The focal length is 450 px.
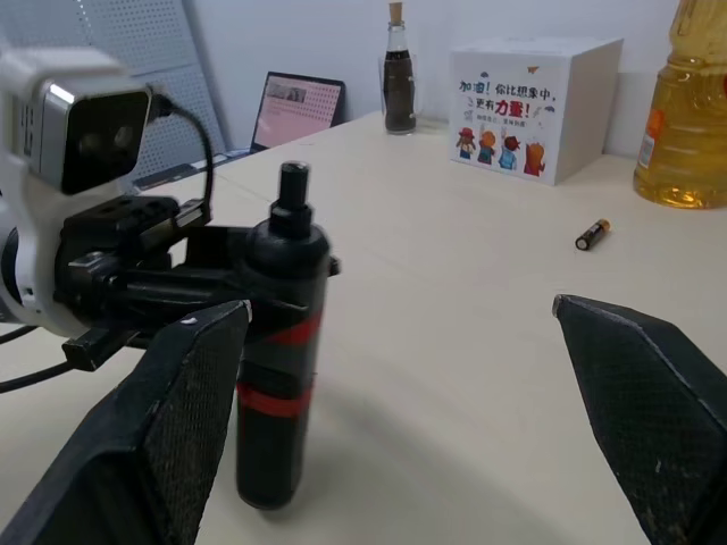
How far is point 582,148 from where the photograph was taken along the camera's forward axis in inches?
22.37

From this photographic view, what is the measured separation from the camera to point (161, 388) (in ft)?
0.210

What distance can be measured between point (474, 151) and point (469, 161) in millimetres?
18

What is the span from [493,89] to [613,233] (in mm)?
233

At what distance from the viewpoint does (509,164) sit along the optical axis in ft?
1.917

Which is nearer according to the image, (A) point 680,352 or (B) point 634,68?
(A) point 680,352

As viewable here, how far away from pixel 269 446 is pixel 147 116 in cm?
15.3

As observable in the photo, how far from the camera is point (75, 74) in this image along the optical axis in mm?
151

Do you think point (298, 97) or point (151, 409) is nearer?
point (151, 409)

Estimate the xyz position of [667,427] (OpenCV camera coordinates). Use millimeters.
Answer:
(46, 23, 66)

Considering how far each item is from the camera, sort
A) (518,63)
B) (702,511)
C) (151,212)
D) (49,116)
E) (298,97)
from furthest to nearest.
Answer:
(298,97)
(518,63)
(151,212)
(49,116)
(702,511)

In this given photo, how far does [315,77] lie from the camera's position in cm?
103.0

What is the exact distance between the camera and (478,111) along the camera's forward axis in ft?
1.914

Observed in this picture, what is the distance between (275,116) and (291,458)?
3.512 feet

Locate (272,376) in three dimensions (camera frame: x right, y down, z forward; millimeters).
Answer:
(-36, 43, 183)

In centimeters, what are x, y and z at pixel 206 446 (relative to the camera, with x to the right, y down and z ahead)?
(-2.6, 3.0, 7.6)

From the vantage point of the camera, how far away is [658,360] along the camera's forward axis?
0.069 metres

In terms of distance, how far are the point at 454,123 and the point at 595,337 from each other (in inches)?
22.99

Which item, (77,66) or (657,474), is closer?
(657,474)

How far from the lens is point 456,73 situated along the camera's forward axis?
0.586 metres

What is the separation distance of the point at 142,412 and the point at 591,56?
58.3cm

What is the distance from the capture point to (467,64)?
22.31 inches

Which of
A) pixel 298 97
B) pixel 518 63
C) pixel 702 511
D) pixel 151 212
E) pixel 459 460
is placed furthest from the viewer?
pixel 298 97
